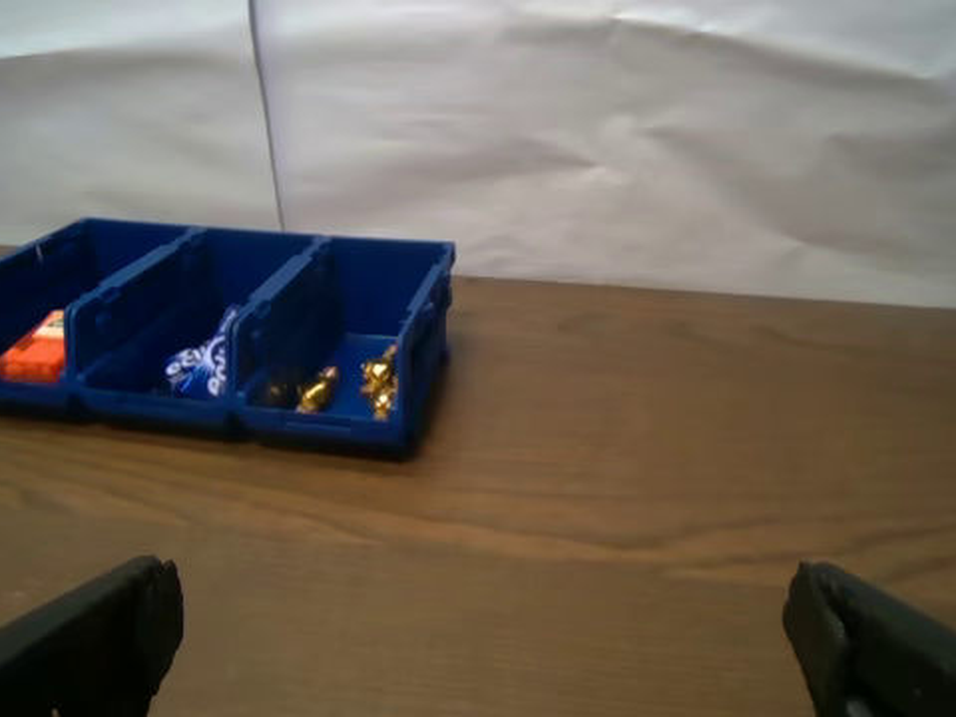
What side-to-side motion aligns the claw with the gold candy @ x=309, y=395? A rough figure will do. left: 5 in
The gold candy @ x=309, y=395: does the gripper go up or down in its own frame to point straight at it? down
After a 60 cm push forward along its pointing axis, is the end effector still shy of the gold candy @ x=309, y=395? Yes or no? no
